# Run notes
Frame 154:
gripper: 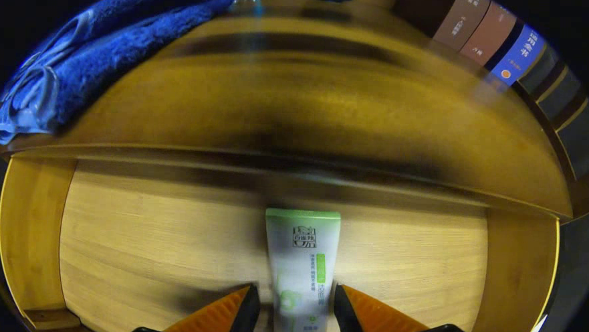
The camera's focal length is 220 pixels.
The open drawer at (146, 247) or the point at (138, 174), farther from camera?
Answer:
The point at (138, 174) is the more distant one.
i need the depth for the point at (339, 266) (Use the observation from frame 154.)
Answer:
Close to 14.3 centimetres.
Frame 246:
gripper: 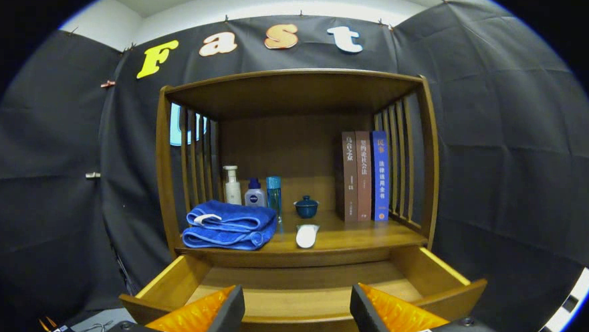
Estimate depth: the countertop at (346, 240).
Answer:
It's about 41.1 centimetres away.
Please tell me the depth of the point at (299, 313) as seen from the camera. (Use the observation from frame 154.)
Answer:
About 10.9 centimetres from the camera.
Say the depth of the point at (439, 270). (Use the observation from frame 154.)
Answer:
Estimated at 14.6 centimetres.
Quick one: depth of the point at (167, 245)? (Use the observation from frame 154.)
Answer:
I'd say 13.8 centimetres.
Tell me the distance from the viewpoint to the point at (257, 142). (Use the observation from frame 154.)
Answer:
Looks like 5.7 centimetres.
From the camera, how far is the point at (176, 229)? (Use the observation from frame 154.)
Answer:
Estimated at 14.5 centimetres.
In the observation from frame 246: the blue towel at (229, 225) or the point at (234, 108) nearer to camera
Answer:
Going with the blue towel at (229, 225).
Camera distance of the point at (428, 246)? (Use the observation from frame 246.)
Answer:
That's 35.3 centimetres.
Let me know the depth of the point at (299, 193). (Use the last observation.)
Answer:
That's 72.1 centimetres.
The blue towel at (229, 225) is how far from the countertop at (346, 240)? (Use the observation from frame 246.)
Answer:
24.0 centimetres or so.
